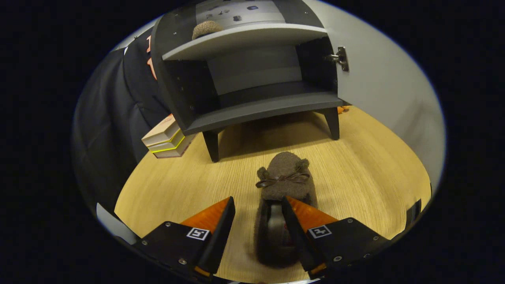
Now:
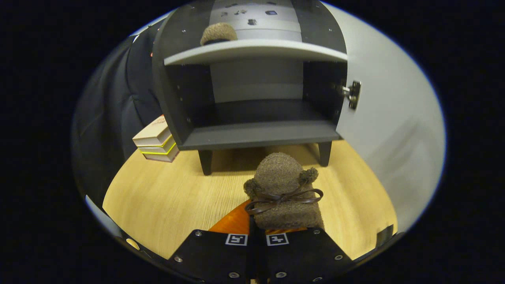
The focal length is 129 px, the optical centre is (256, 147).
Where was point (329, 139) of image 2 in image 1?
[333, 105]
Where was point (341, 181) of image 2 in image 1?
[357, 153]
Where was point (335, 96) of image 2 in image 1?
[330, 68]
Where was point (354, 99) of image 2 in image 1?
[345, 62]
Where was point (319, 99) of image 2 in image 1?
[317, 76]
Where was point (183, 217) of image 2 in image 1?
[192, 207]
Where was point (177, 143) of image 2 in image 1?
[183, 130]
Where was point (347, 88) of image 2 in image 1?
[335, 55]
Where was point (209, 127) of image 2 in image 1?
[212, 112]
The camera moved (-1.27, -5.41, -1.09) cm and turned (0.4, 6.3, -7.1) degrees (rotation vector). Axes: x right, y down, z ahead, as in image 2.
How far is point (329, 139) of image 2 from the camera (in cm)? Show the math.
Same point in image 1: (333, 105)
Lens distortion: too large to triangulate
Estimated depth ≈ 23.0 cm
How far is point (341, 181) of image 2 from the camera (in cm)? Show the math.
Same point in image 1: (357, 153)
Lens distortion: too large to triangulate
Estimated depth ≈ 26.9 cm
